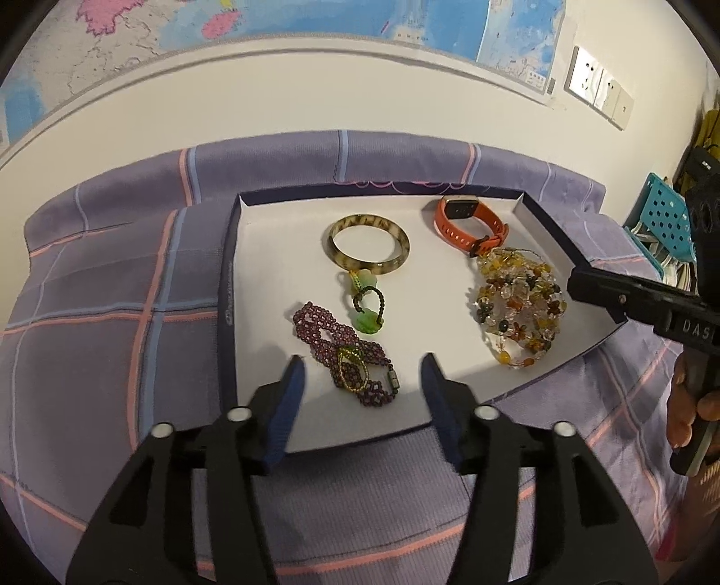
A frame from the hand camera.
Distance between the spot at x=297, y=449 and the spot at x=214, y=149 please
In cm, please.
Roughly 27.5 cm.
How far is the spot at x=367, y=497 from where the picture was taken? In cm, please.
Roughly 10.4 cm.
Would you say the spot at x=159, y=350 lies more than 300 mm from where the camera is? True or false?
False.
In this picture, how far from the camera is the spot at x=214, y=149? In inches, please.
Roughly 9.0 in.
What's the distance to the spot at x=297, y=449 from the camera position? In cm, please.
Roughly 11.5 cm.
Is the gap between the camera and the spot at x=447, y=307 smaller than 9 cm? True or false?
False.
